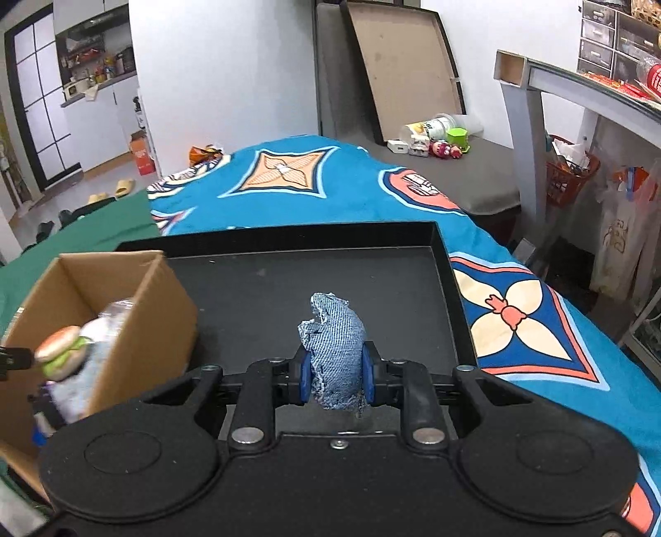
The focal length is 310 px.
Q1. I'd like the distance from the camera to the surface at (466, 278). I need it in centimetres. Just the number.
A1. 28.9

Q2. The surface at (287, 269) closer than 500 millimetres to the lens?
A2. yes

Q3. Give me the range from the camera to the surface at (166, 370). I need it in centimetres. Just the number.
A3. 18.6

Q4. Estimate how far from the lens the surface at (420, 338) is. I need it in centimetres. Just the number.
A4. 24.4

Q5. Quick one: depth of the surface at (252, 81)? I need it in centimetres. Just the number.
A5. 123.2

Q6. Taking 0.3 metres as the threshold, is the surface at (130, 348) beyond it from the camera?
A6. no

